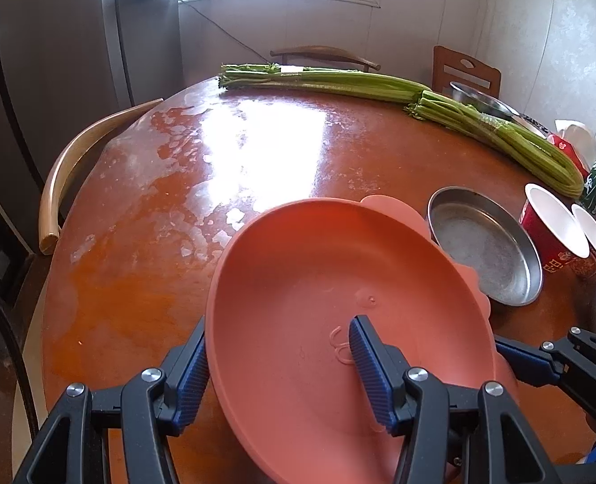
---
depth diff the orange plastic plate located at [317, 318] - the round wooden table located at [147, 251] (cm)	-5.6
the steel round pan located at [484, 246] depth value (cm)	22.4
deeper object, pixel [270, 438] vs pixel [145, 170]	pixel [145, 170]
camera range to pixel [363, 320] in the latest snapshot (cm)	11.2
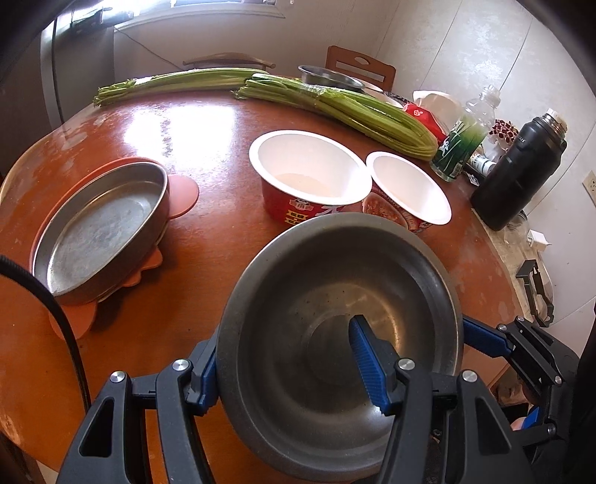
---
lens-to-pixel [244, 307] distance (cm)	9.2
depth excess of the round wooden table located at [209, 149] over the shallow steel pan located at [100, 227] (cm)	11.0
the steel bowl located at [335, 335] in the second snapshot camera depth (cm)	13.1
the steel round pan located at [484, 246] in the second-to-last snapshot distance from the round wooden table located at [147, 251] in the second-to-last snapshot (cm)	30.1
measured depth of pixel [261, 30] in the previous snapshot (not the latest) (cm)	96.4
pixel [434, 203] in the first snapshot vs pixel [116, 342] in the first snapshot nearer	pixel [116, 342] in the first snapshot
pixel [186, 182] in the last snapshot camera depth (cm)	16.0
